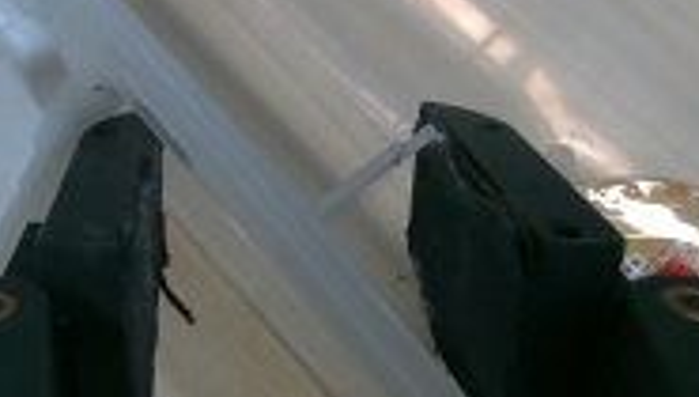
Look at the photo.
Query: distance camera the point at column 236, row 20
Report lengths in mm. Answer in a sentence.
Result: The range from the camera to the point at column 236, row 20 is 184 mm.
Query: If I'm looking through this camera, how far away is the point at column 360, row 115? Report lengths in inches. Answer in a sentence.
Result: The range from the camera to the point at column 360, row 115 is 7.2 in.
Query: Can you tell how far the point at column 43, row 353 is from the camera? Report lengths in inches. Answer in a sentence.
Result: The point at column 43, row 353 has a depth from the camera of 2.5 in.
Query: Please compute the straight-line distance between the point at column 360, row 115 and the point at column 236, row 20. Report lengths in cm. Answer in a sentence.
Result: The point at column 236, row 20 lies at a distance from the point at column 360, row 115 of about 3.6 cm.
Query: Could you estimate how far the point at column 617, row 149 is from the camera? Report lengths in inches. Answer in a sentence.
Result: From the lens, the point at column 617, row 149 is about 7.5 in away.
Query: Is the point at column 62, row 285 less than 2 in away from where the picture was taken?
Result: nope
